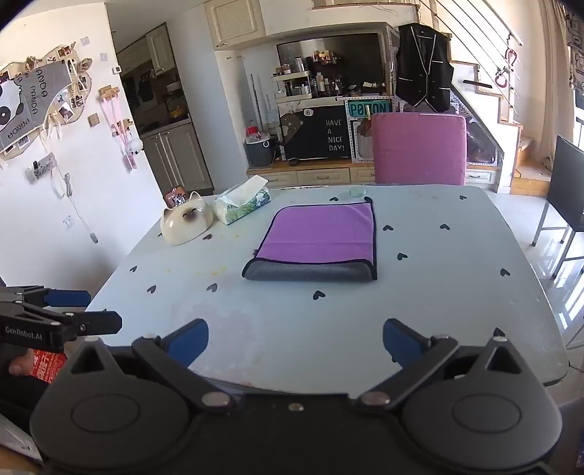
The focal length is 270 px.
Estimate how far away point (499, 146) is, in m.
1.75
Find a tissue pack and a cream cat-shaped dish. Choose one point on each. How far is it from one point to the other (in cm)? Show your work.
Tissue pack: pixel (240, 200), depth ≈ 82.2 cm
Cream cat-shaped dish: pixel (189, 220), depth ≈ 76.5 cm
Difference in the image plane ≈ 15.9 cm
Depth difference = 82.2 - 76.5 = 5.7 cm
Straight-line distance = √(difference in the image plane² + depth difference²) = √(15.9² + 5.7²) = 16.9 cm
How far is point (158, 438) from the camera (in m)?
0.04
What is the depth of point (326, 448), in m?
0.04
